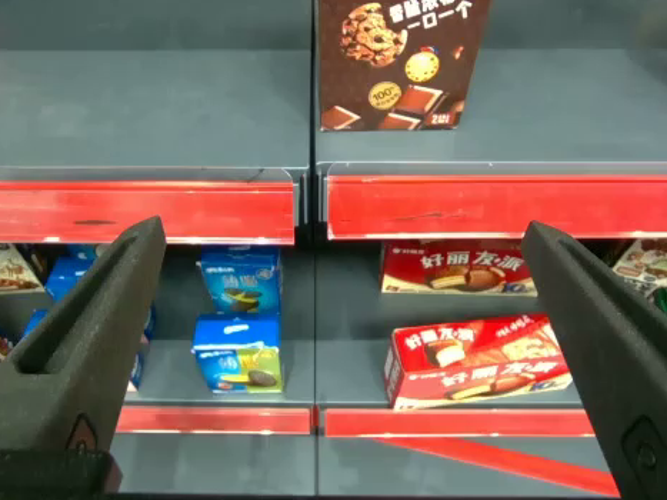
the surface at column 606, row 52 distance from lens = 37 centimetres.
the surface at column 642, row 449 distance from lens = 8 centimetres.
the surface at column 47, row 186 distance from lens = 29 centimetres.
